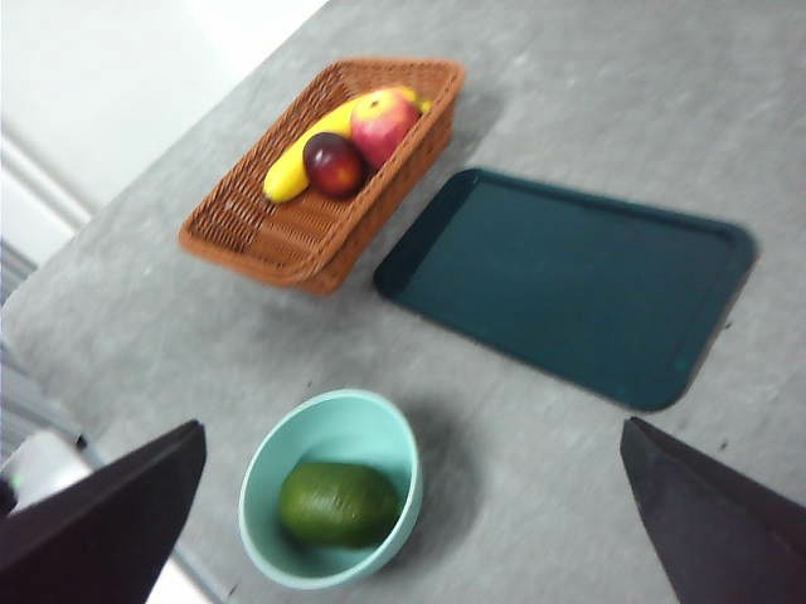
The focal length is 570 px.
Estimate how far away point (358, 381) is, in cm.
45.5
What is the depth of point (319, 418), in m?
0.39
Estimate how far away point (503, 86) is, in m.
0.61
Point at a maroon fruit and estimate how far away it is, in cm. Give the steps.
Position in the image: (334, 161)
Opposite edges: (321, 192), (346, 138)
Size in pixels = sqrt((346 - 321)^2 + (192 - 138)^2) = 60 px
True size: about 5.7 cm
Depth = focal length * true size / size in pixels = 570 * 5.7 / 60 = 54.1 cm
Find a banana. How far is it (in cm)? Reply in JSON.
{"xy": [289, 174], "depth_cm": 57.3}
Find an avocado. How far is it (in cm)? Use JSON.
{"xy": [336, 502], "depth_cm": 34.2}
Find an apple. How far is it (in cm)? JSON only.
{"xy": [382, 122], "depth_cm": 53.0}
